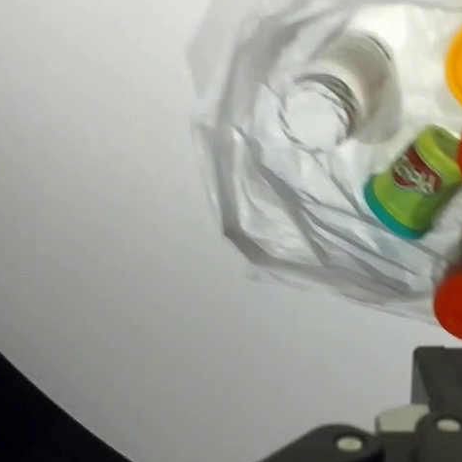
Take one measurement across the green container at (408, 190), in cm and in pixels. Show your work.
True span: about 3.9 cm
Edge pixels: (397, 158), (444, 204)
Span in pixels = sqrt((444 - 397)^2 + (204 - 158)^2) = 66 px
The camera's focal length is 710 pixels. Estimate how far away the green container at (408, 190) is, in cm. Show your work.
Depth = focal length * true span / span in pixels = 710 * 3.9 / 66 = 42.0 cm
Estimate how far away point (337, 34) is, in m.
0.42
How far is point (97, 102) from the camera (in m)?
0.54
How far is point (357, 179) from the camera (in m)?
0.47
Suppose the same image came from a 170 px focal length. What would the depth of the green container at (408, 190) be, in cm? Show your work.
Depth = focal length * true span / span in pixels = 170 * 3.9 / 66 = 10.0 cm
